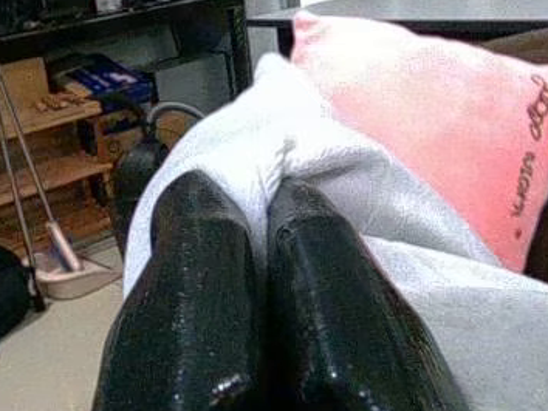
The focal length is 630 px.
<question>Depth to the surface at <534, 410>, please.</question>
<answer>about 7.7 cm</answer>
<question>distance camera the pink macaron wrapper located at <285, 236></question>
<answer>can't see any pink macaron wrapper</answer>
